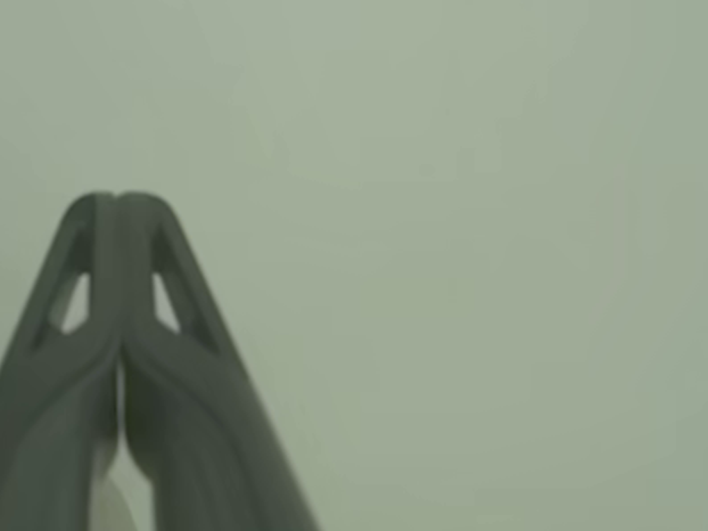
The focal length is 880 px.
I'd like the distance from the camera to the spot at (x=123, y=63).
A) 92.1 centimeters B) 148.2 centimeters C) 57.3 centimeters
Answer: C)
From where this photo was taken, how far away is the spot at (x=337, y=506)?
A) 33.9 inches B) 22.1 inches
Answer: A)
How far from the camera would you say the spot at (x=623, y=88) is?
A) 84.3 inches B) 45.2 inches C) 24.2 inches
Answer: C)
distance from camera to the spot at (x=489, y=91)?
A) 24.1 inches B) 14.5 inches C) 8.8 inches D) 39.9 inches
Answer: A)
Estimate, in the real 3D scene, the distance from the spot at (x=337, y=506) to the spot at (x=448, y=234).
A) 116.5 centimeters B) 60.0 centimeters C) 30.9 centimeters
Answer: C)
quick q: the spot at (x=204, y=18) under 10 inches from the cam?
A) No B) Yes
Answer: A)
